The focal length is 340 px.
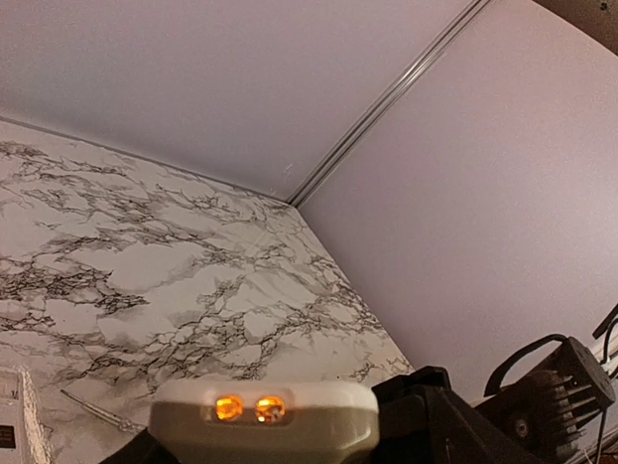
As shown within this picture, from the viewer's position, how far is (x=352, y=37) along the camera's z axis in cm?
67.8

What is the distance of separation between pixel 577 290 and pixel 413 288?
1.298 ft

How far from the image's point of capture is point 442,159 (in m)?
0.778

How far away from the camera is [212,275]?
18.95 inches

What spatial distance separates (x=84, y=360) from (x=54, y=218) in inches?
7.42

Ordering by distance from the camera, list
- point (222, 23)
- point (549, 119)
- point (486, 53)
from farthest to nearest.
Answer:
point (486, 53)
point (549, 119)
point (222, 23)

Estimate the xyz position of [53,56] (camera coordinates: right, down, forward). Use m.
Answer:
(-0.399, -0.274, 0.368)

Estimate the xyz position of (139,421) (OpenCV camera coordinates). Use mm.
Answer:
(-153, 169, 242)

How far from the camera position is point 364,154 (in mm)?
906

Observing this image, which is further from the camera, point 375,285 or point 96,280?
point 375,285

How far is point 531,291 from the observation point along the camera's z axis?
61.8cm

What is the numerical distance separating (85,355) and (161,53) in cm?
48.1

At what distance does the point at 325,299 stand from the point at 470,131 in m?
0.538

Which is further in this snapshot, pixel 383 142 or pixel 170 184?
pixel 383 142

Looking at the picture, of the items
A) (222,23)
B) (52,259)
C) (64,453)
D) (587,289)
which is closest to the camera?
(64,453)

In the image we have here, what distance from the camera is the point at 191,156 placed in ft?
2.228

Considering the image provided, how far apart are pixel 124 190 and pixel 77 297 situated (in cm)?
23.0

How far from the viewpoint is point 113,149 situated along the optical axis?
55.0cm

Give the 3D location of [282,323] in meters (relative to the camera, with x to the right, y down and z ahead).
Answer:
(-0.042, 0.142, 0.510)

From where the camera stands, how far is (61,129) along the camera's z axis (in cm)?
45.5

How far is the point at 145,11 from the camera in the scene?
413 mm

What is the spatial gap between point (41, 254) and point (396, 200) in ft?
2.494

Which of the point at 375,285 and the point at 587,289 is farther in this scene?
the point at 375,285
